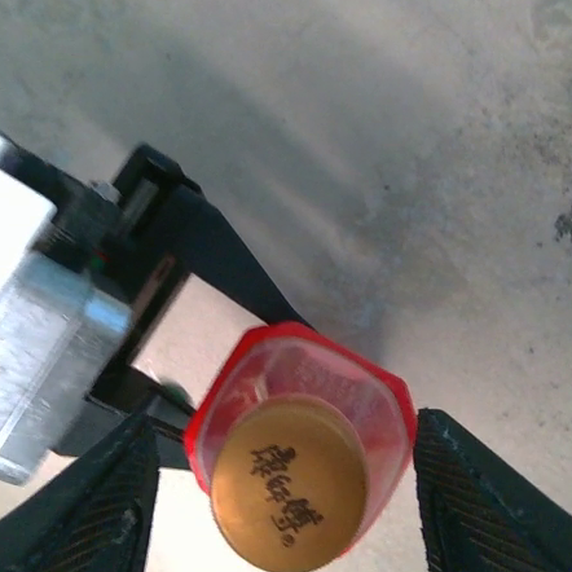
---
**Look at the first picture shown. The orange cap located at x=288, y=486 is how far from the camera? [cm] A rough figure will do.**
9 cm.

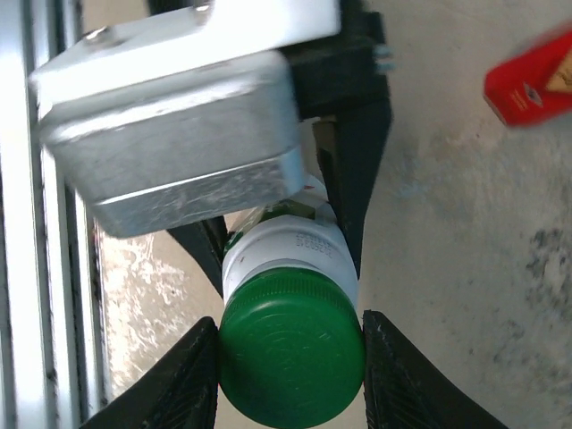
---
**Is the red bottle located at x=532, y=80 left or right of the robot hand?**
Right.

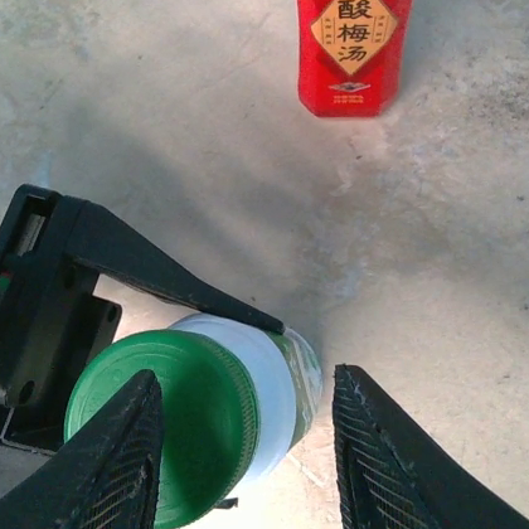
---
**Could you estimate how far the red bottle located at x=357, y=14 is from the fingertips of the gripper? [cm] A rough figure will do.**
19 cm.

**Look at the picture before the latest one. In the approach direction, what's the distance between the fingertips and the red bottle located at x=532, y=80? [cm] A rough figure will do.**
21 cm.

